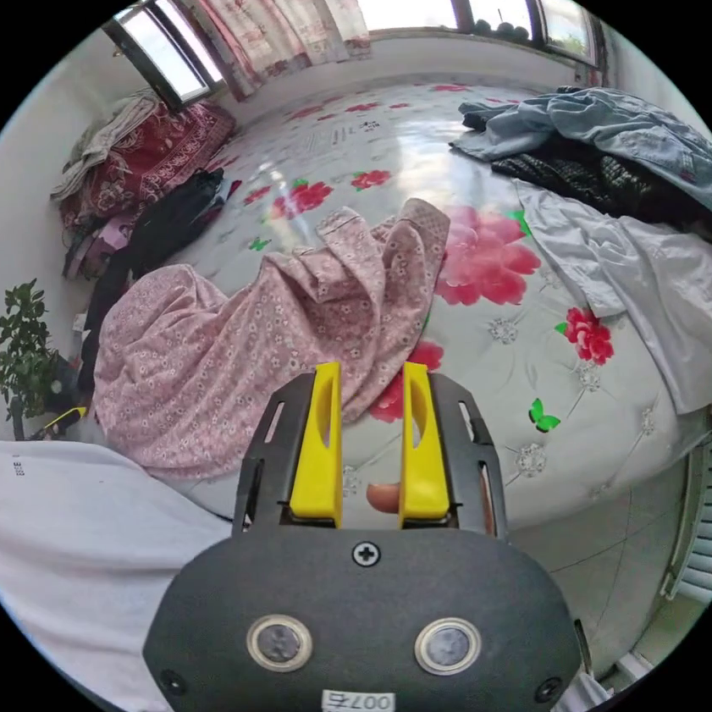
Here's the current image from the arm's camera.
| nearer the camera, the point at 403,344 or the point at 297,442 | the point at 297,442 |
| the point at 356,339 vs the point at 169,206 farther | the point at 169,206 |
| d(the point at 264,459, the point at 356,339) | 22.9 centimeters |
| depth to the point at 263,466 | 6.9 centimeters |
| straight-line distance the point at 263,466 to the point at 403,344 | 24.3 centimeters |
